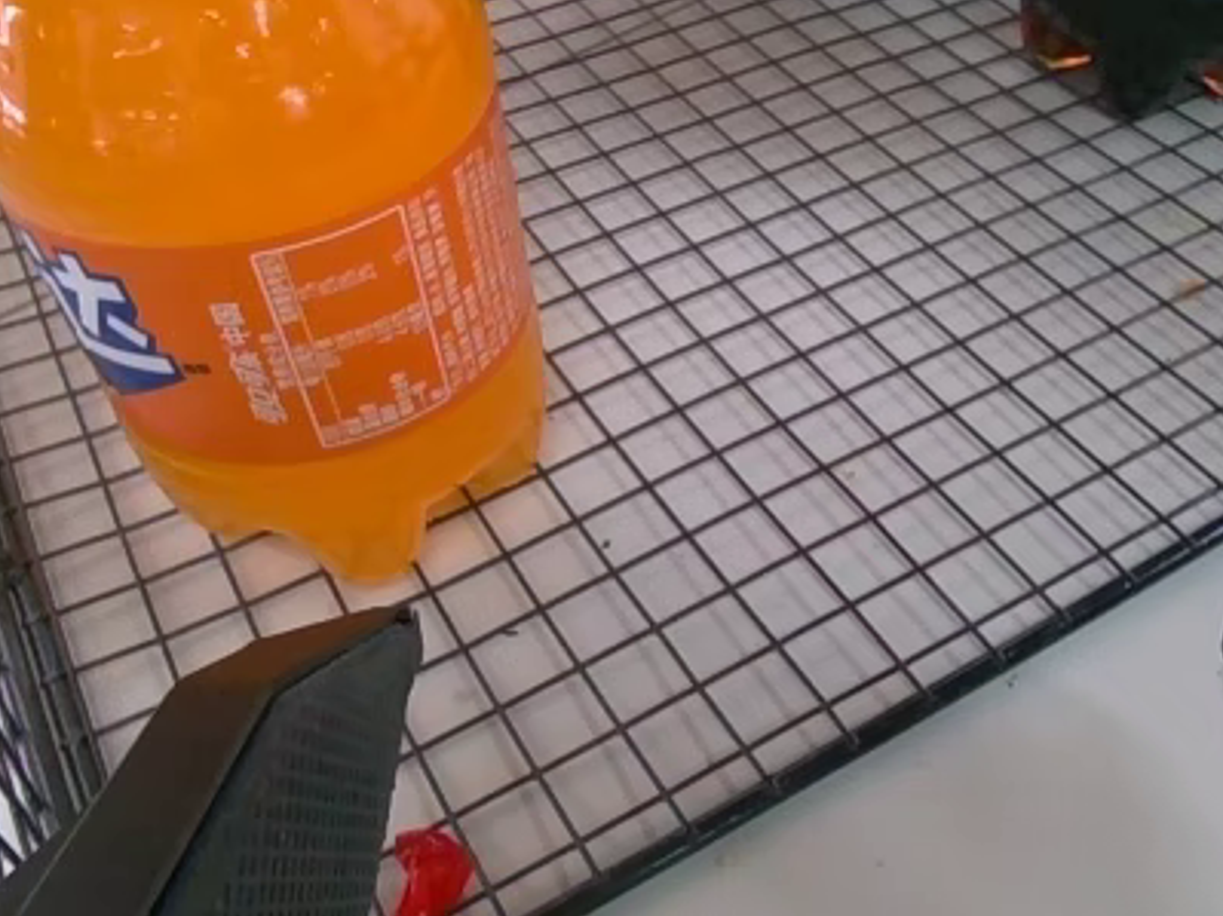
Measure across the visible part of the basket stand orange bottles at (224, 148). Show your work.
Actual size ~ 6.0 cm
Endpoints: (10, 219), (491, 62)
Size in the image = sqrt((491 - 10)**2 + (219 - 62)**2) = 506 px
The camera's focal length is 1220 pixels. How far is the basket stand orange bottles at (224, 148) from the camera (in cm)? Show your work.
Depth = focal length * actual size / size in the image = 1220 * 6.0 / 506 = 14.5 cm
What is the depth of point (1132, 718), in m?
0.166
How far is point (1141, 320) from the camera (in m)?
0.217
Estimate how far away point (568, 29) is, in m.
0.291
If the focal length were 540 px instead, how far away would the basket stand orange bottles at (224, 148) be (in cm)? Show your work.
Depth = focal length * actual size / size in the image = 540 * 6.0 / 506 = 6.4 cm
